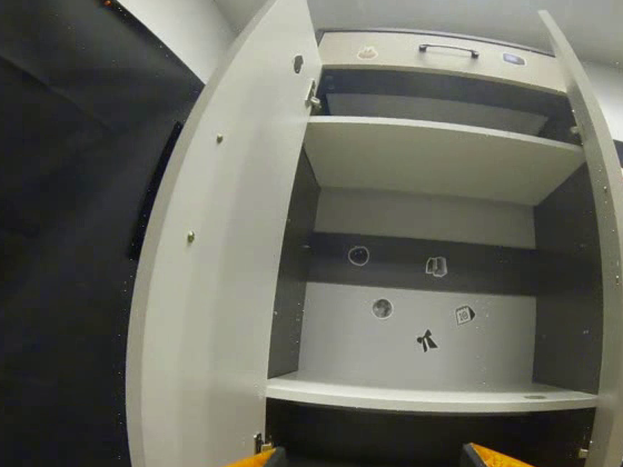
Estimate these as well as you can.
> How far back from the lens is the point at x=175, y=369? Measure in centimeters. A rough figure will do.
20 centimeters
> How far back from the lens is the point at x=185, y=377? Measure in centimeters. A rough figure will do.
21 centimeters
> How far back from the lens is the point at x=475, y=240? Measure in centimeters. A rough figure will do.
67 centimeters
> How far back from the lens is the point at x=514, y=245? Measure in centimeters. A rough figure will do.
66 centimeters
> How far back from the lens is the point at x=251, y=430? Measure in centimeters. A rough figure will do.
32 centimeters
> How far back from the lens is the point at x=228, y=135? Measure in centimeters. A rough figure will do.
27 centimeters
